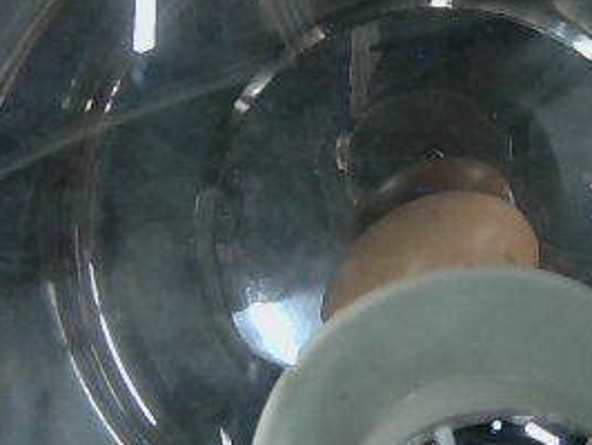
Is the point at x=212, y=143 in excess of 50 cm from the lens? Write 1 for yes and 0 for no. 0
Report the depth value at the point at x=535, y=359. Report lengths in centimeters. approx. 15.1 cm
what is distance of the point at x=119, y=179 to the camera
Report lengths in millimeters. approx. 243 mm
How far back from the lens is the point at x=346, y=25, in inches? approx. 9.4 in
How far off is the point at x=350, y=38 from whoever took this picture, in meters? approx. 0.241 m
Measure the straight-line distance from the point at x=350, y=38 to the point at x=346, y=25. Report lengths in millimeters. approx. 4 mm
